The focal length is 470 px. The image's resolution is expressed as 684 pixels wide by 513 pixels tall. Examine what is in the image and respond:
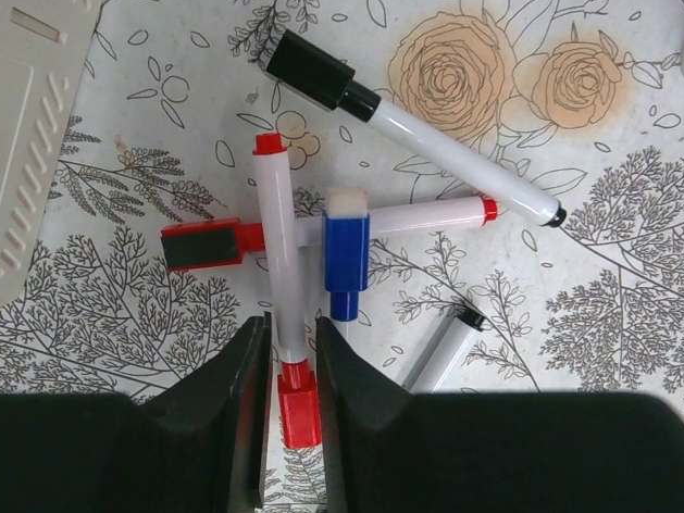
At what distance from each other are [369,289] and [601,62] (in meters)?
0.102

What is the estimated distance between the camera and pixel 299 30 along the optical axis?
0.140 metres

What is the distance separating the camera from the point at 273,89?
0.143m

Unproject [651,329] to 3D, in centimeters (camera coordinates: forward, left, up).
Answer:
(17.9, -11.2, -2.7)

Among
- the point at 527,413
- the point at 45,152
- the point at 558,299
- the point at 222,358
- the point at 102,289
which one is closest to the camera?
the point at 527,413

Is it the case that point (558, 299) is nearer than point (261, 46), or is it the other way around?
point (261, 46)

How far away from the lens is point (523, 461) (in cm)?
3.2

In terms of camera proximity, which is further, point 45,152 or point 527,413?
point 45,152

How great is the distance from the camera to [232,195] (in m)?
0.148

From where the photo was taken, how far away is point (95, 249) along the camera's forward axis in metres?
0.146

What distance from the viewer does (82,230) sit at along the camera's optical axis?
144mm

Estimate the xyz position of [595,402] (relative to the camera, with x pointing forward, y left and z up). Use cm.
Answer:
(3.6, -1.9, -1.1)

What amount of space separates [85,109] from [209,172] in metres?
0.042

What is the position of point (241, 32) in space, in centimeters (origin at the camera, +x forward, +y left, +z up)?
(13.8, 3.0, 6.7)

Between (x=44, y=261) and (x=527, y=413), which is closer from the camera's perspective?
(x=527, y=413)

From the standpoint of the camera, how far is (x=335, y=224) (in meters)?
0.133

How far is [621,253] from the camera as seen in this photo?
0.560ft

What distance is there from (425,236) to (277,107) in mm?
64

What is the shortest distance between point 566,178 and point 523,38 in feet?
0.154

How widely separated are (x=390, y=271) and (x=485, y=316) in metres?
0.035

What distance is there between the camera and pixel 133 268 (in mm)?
149

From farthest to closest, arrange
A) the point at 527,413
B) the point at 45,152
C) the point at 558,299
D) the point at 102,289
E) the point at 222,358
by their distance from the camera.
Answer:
1. the point at 558,299
2. the point at 102,289
3. the point at 45,152
4. the point at 222,358
5. the point at 527,413

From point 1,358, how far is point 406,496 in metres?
0.163
